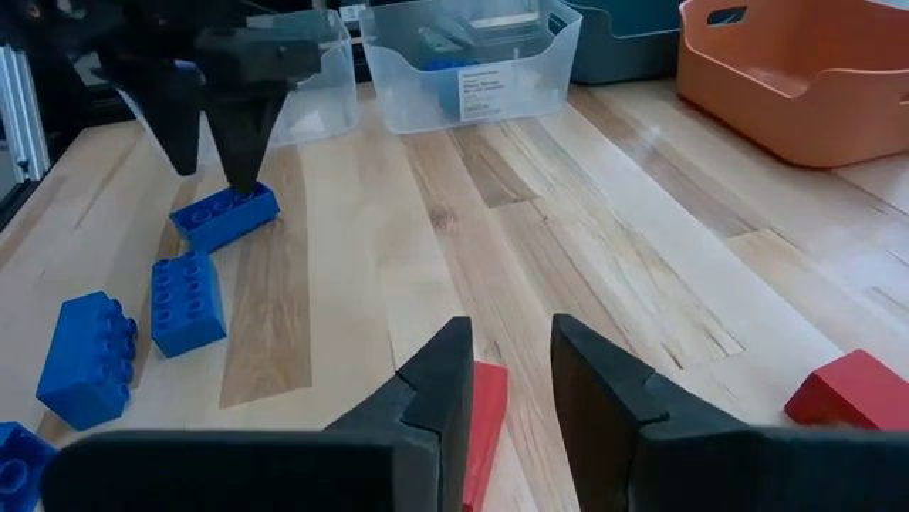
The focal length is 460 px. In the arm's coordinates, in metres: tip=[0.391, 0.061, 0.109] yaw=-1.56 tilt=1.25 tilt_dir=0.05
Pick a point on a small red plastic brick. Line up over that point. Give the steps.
Small red plastic brick: at (854, 393)
Spot straight below the gripper: below the image
Offset right in the image: about 0.137 m
Offset up in the image: about 0.037 m
Image right, in the arm's axes = (cos(yaw), sin(yaw)) = (cos(-1.56), sin(-1.56)) = (0.011, -1.000)
Image up, in the arm's axes = (-sin(yaw), cos(yaw)) = (1.000, 0.011)
Move = offset right * image right + offset up * image up = 0.137 * (0.011, -1.000) + 0.037 * (1.000, 0.011) = (0.039, -0.137) m
New position = tip + move = (0.391, 0.061) + (0.039, -0.137) = (0.430, -0.076) m
Distance to move = sqrt(0.039^2 + (-0.137)^2) = 0.142 m
Lined up already (within 0.02 m)? 0.142 >= 0.02, so no
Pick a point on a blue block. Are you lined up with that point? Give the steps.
Blue block: at (87, 376)
Spot straight below the gripper: below the image
Offset right in the image: about -0.191 m
Offset up in the image: about 0.055 m
Image right, in the arm's axes = (cos(yaw), sin(yaw)) = (cos(-1.56), sin(-1.56)) = (0.011, -1.000)
Image up, in the arm's axes = (-sin(yaw), cos(yaw)) = (1.000, 0.011)
Move = offset right * image right + offset up * image up = -0.191 * (0.011, -1.000) + 0.055 * (1.000, 0.011) = (0.053, 0.192) m
New position = tip + move = (0.391, 0.061) + (0.053, 0.192) = (0.444, 0.253) m
Distance to move = sqrt(0.053^2 + 0.192^2) = 0.199 m
Lined up (within 0.02 m)? 0.199 >= 0.02, so no
